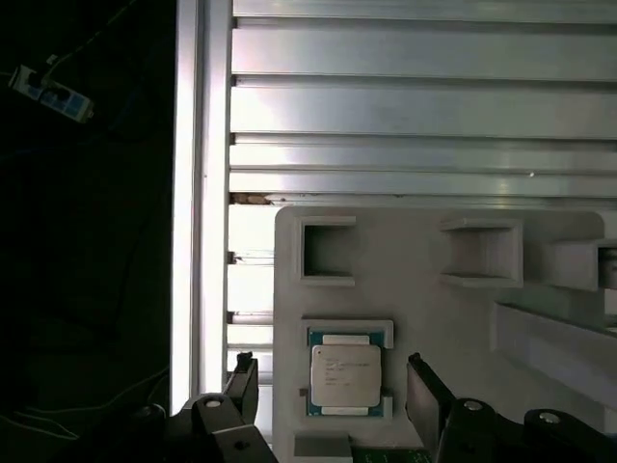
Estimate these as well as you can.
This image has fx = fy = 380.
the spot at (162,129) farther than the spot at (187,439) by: 0.97 m.
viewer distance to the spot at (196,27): 0.25 m.
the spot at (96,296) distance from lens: 1.06 m.
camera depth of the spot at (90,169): 1.06 m.
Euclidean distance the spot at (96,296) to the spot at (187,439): 1.12 m.
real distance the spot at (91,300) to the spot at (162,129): 0.52 m.
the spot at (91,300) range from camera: 1.06 m.
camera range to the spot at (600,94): 0.26 m.
